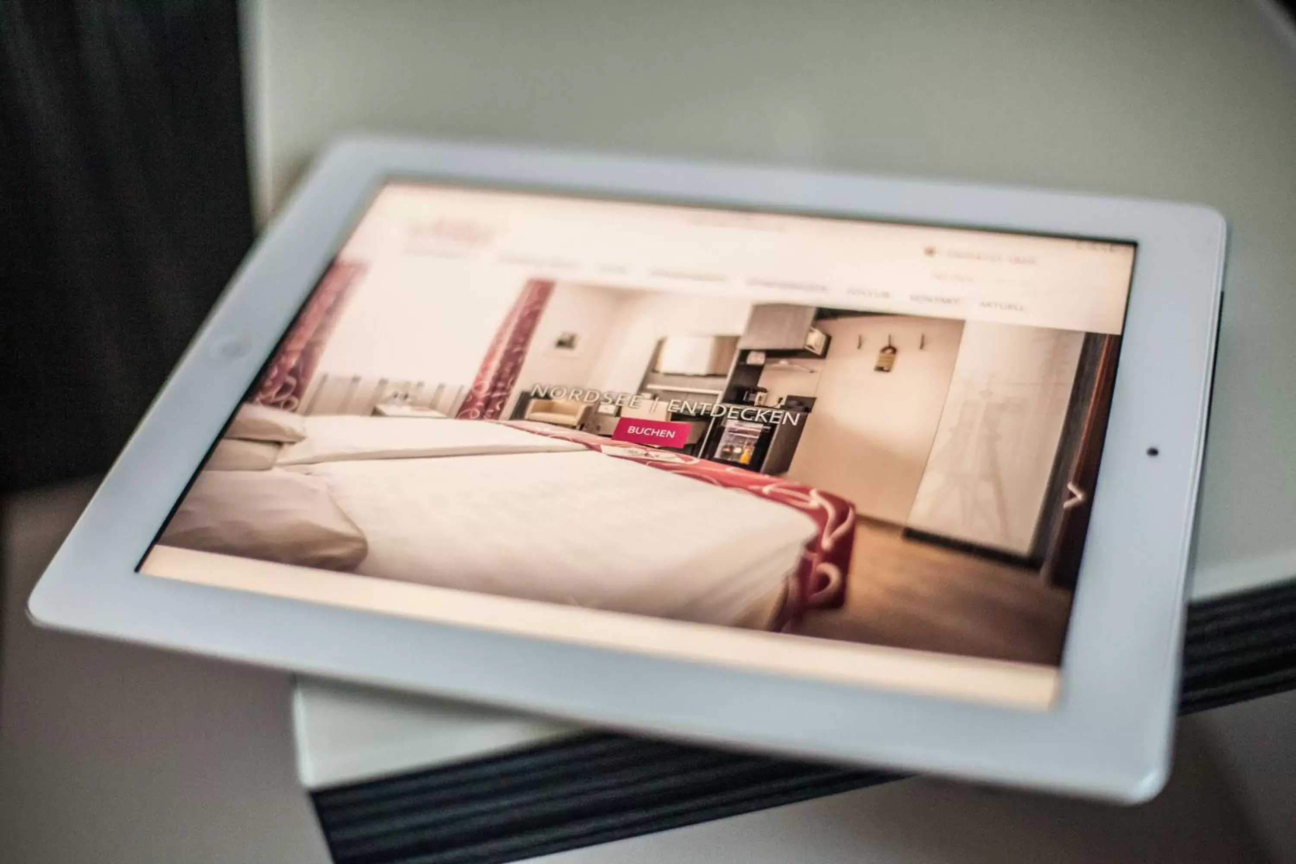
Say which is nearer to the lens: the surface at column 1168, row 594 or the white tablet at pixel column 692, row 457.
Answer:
The surface at column 1168, row 594
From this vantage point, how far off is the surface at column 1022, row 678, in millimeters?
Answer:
About 229 mm
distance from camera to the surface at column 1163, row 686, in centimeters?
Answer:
About 22.6 cm
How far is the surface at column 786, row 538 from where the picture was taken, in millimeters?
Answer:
About 252 mm
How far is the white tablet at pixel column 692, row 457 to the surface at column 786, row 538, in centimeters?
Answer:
About 3.5 cm
